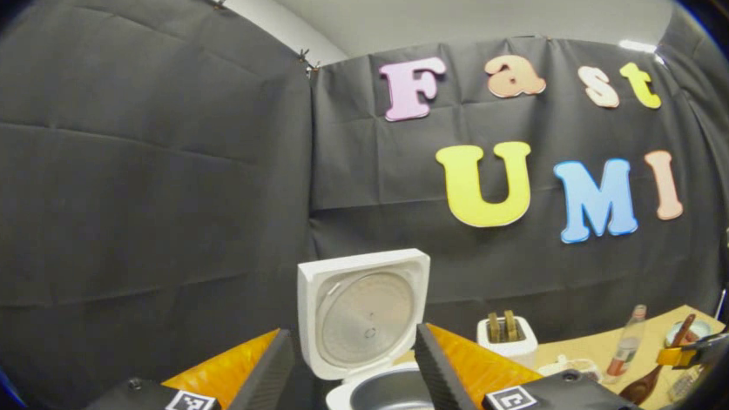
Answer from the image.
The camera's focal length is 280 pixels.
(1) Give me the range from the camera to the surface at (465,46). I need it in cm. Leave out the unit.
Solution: 106.0
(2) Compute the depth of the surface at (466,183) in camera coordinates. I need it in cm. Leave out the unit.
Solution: 92.8
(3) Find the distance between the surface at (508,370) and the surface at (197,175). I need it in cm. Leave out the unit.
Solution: 83.4
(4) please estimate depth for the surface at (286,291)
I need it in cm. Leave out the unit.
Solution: 93.6
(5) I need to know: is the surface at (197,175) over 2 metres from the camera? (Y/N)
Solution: N
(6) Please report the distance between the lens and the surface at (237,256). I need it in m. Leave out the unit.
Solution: 0.785
